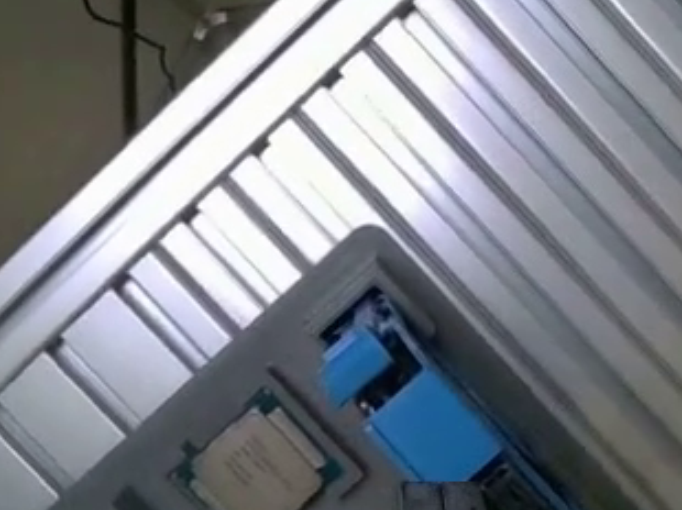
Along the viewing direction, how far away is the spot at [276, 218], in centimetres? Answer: 35.9 cm.
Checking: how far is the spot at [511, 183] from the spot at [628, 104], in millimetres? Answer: 57 mm.
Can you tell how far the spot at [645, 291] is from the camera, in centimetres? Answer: 35.0 cm.
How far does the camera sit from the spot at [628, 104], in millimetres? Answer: 349 mm.
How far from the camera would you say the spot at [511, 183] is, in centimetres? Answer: 35.2 cm.
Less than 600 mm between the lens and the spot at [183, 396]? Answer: Yes.
